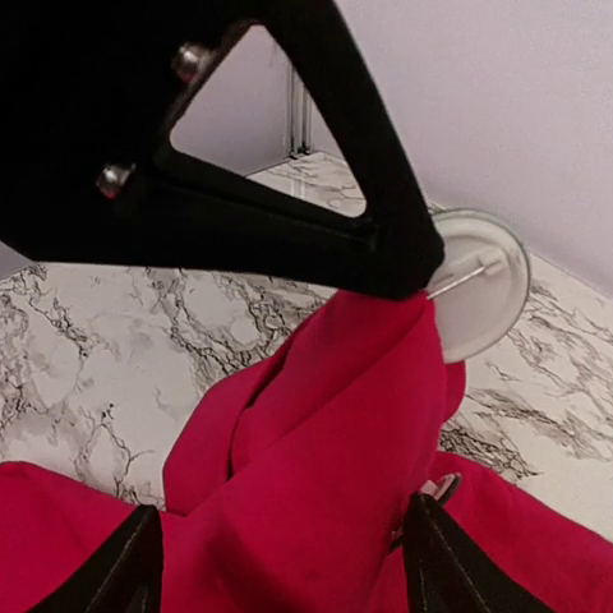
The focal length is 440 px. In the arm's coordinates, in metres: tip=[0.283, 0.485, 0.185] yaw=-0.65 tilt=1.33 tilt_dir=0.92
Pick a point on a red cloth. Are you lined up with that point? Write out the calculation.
Red cloth: pixel (310, 460)
Spot straight below the gripper: below the picture
Error right in the picture: about 0.007 m
Error up in the picture: about 0.009 m
Picture right, in the arm's axes = (cos(yaw), sin(yaw)) = (cos(-0.65), sin(-0.65)) = (0.796, -0.605)
Picture up, in the arm's axes = (-sin(yaw), cos(yaw)) = (0.605, 0.796)
Move = error right * picture right + error up * picture up = 0.007 * (0.796, -0.605) + 0.009 * (0.605, 0.796) = (0.011, 0.003) m
Target = tip + move = (0.283, 0.485) + (0.011, 0.003) = (0.294, 0.488) m
Distance to move = sqrt(0.011^2 + 0.003^2) = 0.011 m
Lined up (within 0.02 m)? 0.011 < 0.02, so yes
